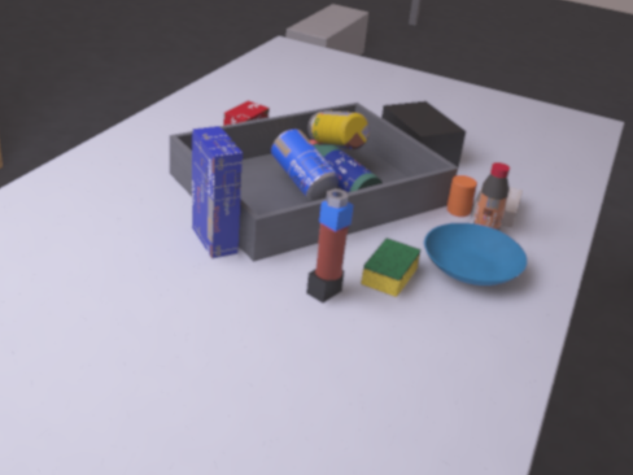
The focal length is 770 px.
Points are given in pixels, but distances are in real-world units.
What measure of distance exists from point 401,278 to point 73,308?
1.475 ft

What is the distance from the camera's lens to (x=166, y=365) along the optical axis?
3.119 feet

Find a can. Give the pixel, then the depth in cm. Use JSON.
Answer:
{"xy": [305, 165], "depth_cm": 128.0}

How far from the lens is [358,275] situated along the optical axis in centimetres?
114.6

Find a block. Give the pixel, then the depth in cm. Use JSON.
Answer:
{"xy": [323, 287], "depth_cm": 106.7}

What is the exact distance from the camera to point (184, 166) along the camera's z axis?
1287 mm

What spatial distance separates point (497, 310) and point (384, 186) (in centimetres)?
27.4

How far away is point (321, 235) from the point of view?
1.04m

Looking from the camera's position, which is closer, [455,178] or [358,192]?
[358,192]

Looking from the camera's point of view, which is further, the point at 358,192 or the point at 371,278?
the point at 358,192

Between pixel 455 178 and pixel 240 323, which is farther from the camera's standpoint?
pixel 455 178

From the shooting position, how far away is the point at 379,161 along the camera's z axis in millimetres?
1463

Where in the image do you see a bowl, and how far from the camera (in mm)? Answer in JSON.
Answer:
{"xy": [475, 253], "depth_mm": 1219}

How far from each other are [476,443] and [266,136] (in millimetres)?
736

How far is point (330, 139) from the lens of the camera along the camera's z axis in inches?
53.69

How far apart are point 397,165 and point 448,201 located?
5.67 inches

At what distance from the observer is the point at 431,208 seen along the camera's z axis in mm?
1325

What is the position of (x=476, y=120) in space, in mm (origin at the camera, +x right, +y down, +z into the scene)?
(356, -261, 1686)

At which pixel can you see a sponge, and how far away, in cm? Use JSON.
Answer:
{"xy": [391, 266], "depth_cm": 111.0}

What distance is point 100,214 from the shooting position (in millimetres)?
1221

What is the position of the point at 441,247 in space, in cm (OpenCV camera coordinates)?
(19.9, 1.5, 121.2)
